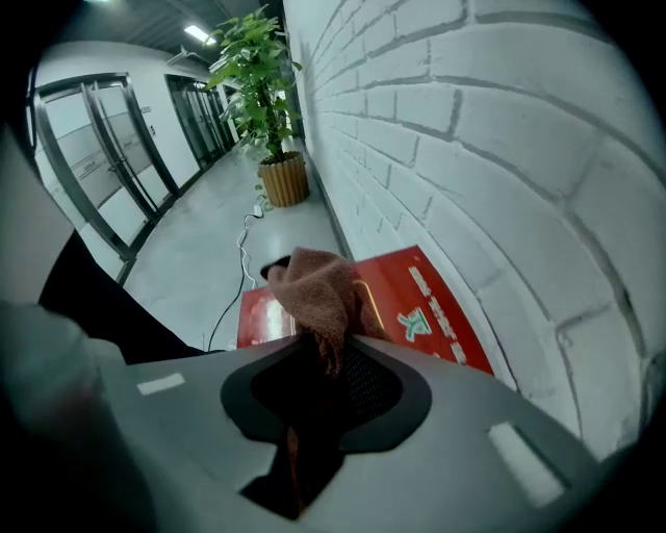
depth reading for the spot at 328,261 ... 0.117 meters
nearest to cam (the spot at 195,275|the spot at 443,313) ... the spot at 443,313
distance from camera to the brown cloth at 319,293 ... 0.104 meters
